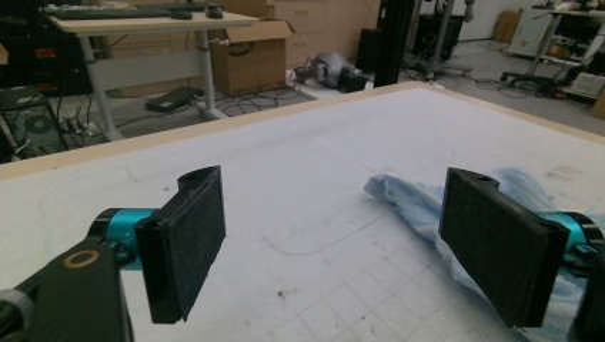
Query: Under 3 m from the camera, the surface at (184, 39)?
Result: Yes.
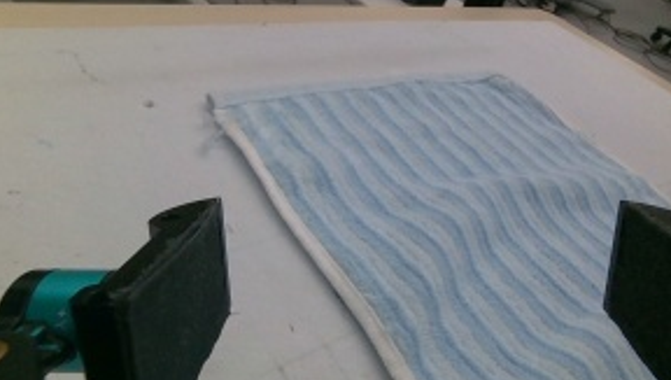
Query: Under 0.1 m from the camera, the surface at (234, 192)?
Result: No.
